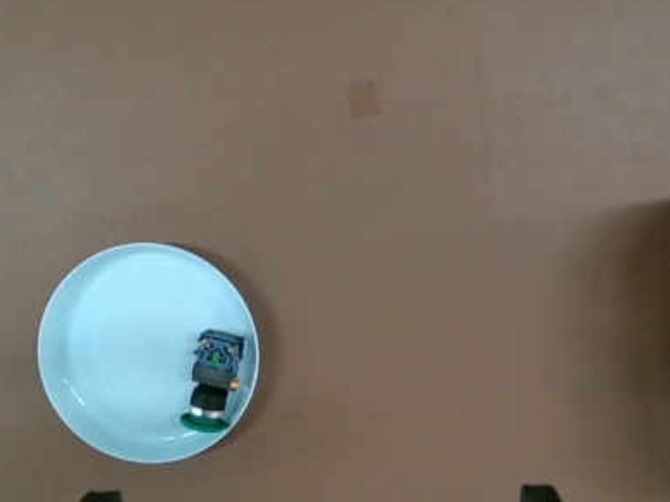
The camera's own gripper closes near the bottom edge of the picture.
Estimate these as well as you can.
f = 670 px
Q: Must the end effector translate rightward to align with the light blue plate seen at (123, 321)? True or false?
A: False
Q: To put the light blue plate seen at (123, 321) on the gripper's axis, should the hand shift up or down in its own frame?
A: Down
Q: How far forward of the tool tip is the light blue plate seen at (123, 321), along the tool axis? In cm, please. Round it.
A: 40 centimeters
